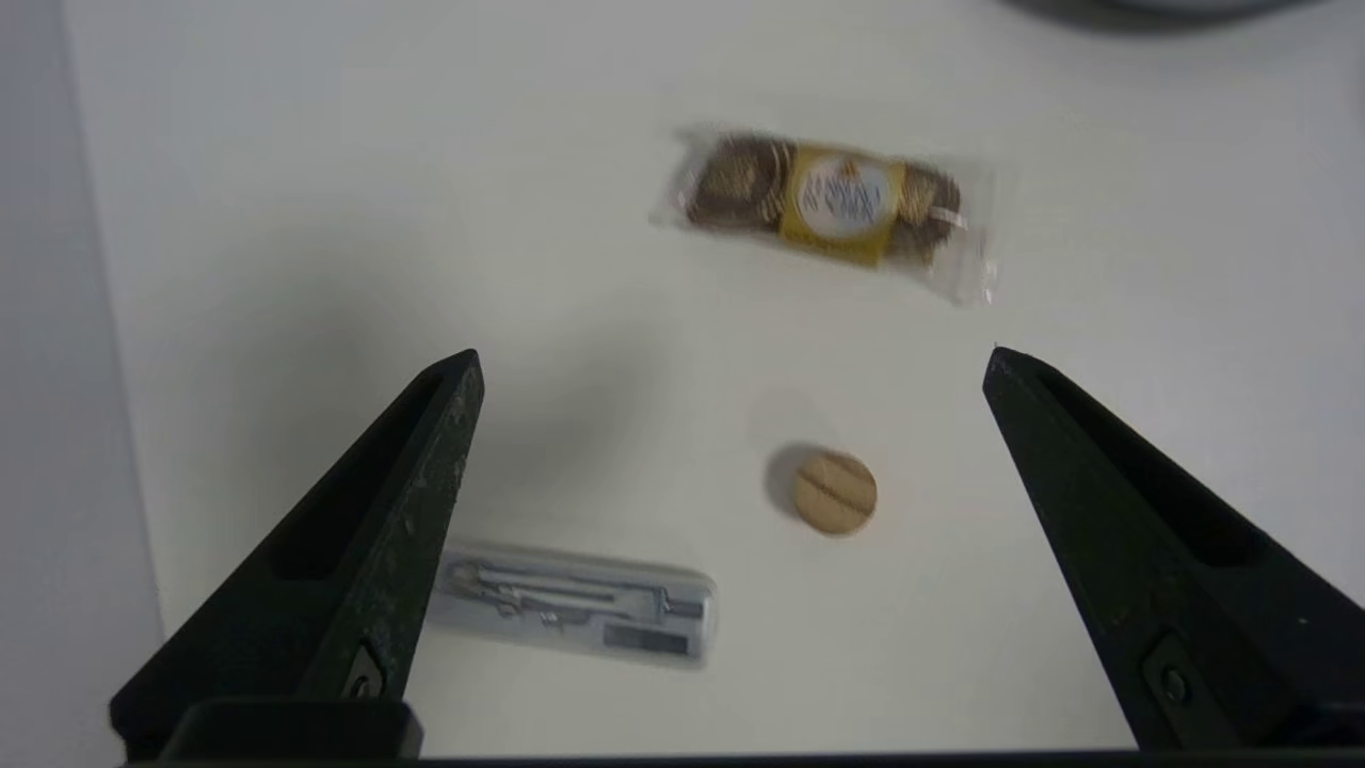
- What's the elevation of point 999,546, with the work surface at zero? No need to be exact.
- ~0 millimeters
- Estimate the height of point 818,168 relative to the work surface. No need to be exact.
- ~33 millimeters
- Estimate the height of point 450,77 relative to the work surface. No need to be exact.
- ~0 millimeters
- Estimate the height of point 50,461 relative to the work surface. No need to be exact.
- ~42 millimeters
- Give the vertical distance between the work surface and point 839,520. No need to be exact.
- ~21 millimeters
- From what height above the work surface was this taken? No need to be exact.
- ~294 millimeters
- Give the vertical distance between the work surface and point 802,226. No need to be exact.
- ~23 millimeters
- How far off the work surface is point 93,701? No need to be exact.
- ~36 millimeters
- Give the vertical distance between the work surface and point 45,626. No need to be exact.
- ~51 millimeters
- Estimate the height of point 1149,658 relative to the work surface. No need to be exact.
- ~204 millimeters
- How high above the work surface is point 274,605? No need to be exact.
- ~229 millimeters
